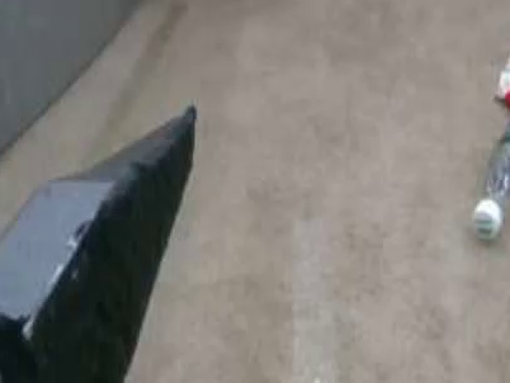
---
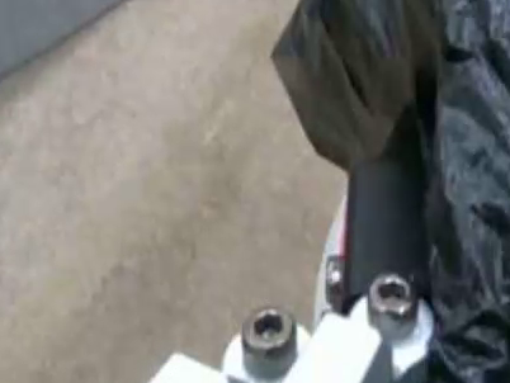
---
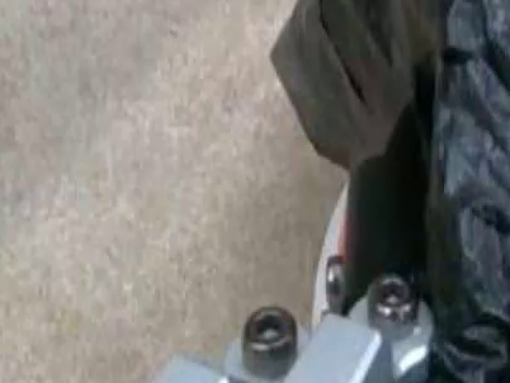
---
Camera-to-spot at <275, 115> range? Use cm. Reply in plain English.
34.2 centimeters or so.
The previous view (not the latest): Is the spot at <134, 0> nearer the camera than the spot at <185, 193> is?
No.
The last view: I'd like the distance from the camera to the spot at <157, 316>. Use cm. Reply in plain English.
It's 32.3 centimeters away.
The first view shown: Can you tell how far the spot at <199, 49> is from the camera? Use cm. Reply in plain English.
The depth is 123.1 centimeters.
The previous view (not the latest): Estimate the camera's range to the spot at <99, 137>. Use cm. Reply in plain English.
I'd estimate 59.3 centimeters.
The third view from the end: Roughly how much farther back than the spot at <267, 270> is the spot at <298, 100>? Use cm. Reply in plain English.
Depth difference is 29.2 centimeters.
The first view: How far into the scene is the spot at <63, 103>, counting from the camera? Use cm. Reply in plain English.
The camera is 114.3 centimeters from the spot at <63, 103>.
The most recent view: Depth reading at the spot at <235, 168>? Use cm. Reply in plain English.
Estimated at 33.6 centimeters.
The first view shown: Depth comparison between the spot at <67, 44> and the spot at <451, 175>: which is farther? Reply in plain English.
The more distant is the spot at <67, 44>.
